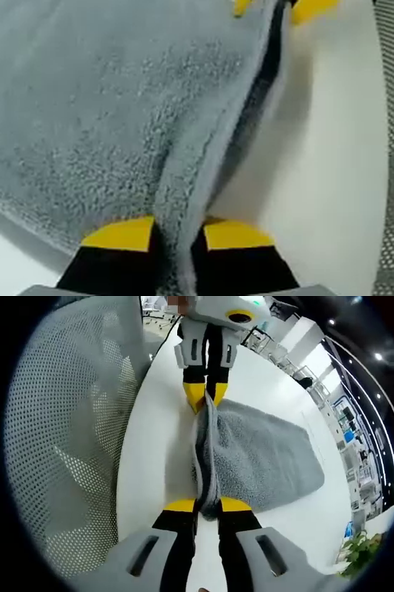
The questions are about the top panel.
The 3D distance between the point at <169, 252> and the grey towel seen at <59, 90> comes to 10.7 cm.
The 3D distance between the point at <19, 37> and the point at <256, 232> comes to 19.0 cm.
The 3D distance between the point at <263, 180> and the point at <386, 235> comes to 7.4 cm.
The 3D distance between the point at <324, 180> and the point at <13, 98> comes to 17.7 cm.
